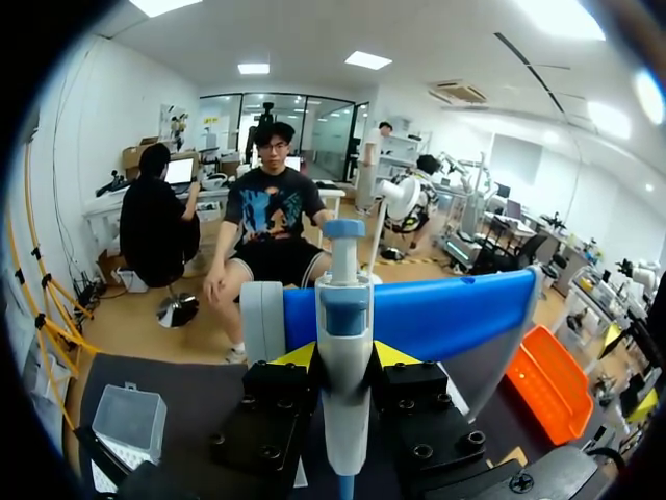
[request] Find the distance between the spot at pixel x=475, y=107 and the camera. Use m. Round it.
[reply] 3.0
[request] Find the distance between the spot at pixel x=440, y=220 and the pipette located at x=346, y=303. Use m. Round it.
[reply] 4.4
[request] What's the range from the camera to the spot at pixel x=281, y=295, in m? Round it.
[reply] 0.1
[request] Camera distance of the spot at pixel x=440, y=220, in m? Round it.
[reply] 4.0
